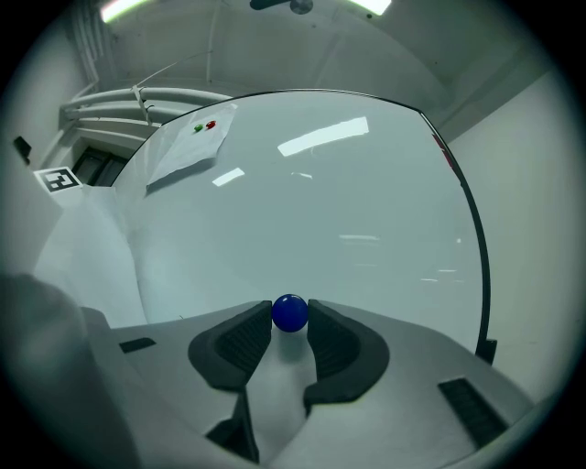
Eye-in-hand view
Q: Tell me the distance between the camera and the blue magnet at pixel x=289, y=311. Use a full sentence.
A: The depth of the blue magnet at pixel x=289, y=311 is 9.9 cm.
Q: What's the depth to point x=202, y=185? Use a full sentence.
A: As far as I can tell, point x=202, y=185 is 18.8 cm from the camera.
Q: From point x=271, y=212, how far is point x=318, y=270? Tell me briefly.
A: The estimated distance from point x=318, y=270 to point x=271, y=212 is 7.9 cm.
Q: Find the distance between point x=285, y=247 and the blue magnet at pixel x=289, y=311. Use a full sentence.
A: The estimated distance from the blue magnet at pixel x=289, y=311 to point x=285, y=247 is 5.9 cm.
Q: How far away does point x=318, y=270 sit from the point where this was shot? Tell me briefly.
A: Point x=318, y=270 has a depth from the camera of 12.3 cm.
Q: Can you tell how far point x=417, y=278 is from the camera? Tell me briefly.
A: The picture puts point x=417, y=278 at a depth of 10.6 cm.
